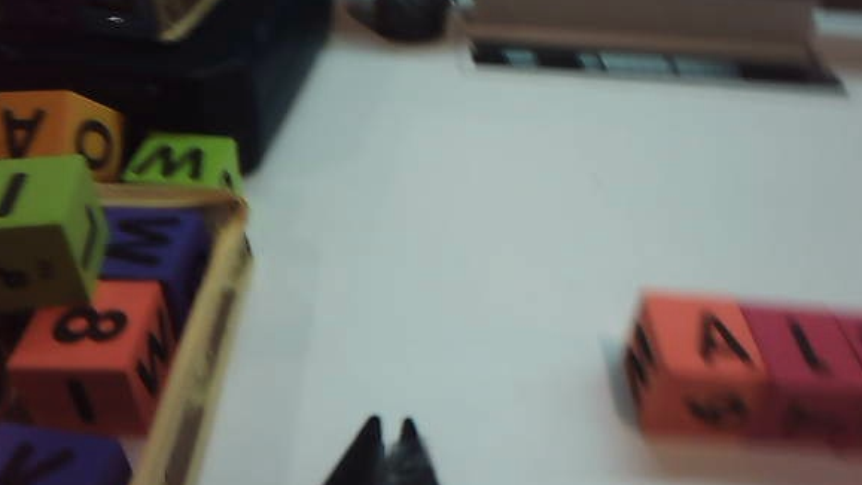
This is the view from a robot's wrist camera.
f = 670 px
(1) Between saying the orange block at <696, 369> is on the photo's right and saying it is on the photo's left, which is accurate, the first or the second?
[A] the second [B] the first
Solution: B
(2) In a list sorted by increasing x-coordinate, would an object exactly at the image centre come before or after the orange block at <696, 369>?
[A] before [B] after
Solution: A
